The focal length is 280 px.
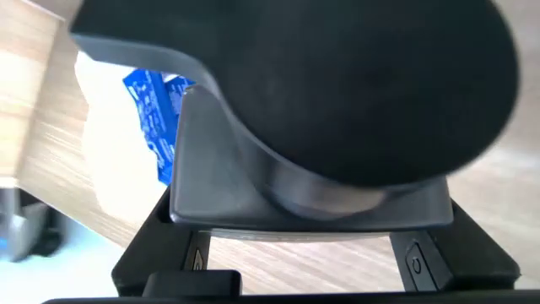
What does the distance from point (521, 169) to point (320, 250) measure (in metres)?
0.208

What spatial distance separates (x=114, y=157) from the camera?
38.1cm

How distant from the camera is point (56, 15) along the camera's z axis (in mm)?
508

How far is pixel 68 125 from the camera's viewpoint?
492mm

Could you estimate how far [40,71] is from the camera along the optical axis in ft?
1.727

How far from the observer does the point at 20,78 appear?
503 mm

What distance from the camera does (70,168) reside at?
47.7 centimetres

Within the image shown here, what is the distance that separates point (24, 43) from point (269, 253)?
0.569 metres

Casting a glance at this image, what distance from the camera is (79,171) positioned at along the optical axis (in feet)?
1.534

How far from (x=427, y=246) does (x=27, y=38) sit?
679 mm

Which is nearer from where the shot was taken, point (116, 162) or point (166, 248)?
point (166, 248)

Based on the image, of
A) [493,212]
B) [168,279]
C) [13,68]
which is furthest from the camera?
[13,68]

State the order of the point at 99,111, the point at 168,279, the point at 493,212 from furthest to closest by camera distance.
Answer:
the point at 99,111 > the point at 493,212 > the point at 168,279

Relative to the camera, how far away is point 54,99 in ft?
1.694

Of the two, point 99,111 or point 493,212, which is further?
point 99,111

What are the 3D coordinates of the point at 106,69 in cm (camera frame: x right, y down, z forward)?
(-23.2, -11.8, 39.1)

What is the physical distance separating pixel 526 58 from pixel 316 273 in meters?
0.298

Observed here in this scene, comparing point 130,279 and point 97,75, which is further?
point 97,75

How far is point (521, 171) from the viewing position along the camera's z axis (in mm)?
253

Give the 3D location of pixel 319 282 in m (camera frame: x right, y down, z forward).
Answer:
(0.056, 0.145, 0.306)

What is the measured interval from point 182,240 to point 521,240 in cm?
30.8

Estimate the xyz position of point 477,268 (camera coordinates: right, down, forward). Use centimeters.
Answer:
(5.3, 2.9, 6.9)

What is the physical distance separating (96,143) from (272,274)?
360mm
